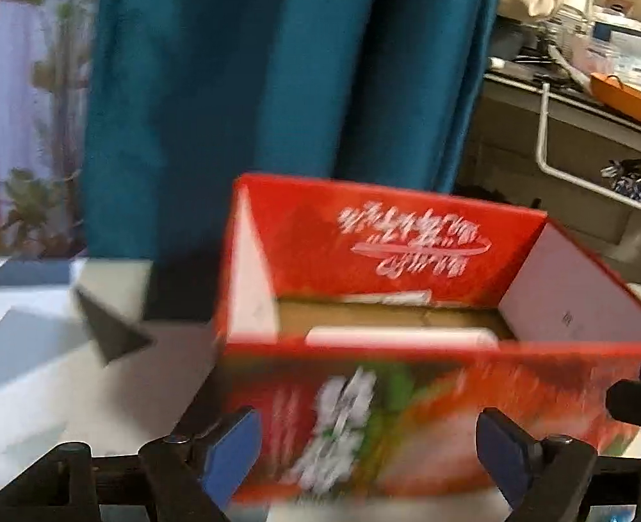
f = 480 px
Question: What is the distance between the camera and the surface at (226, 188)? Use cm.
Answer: 47.2 cm

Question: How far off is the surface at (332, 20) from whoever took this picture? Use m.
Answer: 0.385 m

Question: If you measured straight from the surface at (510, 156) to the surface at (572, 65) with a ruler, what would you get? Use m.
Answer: 0.431 m

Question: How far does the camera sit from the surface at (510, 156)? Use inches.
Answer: 42.9 in

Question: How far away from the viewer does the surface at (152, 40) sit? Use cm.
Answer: 36.9 cm

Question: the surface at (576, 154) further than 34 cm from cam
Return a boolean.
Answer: True

